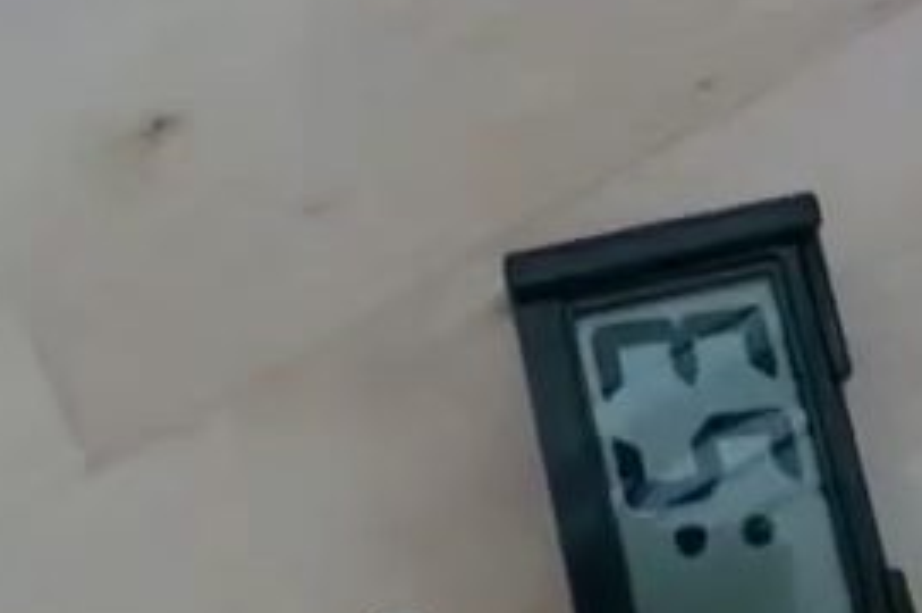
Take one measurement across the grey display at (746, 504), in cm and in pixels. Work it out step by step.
Physical size ≈ 2.2 cm
Edge pixels: (621, 533), (820, 488)
Apparent size = √((820 − 621)² + (533 − 488)²) = 204 px
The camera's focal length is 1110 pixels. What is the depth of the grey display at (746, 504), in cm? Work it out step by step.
Distance from the camera = focal length × physical size ÷ apparent size = 1110 × 2.2 ÷ 204 = 12.0 cm
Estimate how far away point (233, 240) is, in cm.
13.8
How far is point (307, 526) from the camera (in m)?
0.132
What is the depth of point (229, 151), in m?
0.140
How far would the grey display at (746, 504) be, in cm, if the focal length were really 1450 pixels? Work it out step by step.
Distance from the camera = focal length × physical size ÷ apparent size = 1450 × 2.2 ÷ 204 = 15.6 cm
